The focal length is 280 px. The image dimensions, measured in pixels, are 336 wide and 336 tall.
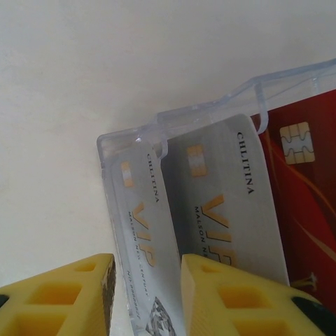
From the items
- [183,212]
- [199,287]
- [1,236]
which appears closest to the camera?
[199,287]

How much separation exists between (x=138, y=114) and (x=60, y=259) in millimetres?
85

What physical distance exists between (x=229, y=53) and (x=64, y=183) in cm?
11.1

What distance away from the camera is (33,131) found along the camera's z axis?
0.137 metres

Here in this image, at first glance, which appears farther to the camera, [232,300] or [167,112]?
[167,112]

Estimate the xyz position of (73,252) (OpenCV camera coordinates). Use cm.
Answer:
(-4.9, 4.4, 13.9)

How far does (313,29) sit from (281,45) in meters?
0.019

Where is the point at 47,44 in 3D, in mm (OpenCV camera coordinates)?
(-63, -65, 139)

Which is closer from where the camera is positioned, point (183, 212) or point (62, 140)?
point (183, 212)

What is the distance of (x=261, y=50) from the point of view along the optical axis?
0.150m

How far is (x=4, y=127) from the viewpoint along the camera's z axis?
0.136m

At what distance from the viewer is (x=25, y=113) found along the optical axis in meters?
0.137

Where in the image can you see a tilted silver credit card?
(147, 231)

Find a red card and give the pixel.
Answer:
(327, 196)

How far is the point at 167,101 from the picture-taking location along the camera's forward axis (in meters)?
0.145

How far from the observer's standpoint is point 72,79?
0.140 metres

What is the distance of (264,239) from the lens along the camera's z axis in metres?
0.074

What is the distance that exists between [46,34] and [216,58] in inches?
3.55

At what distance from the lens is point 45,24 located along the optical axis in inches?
5.46
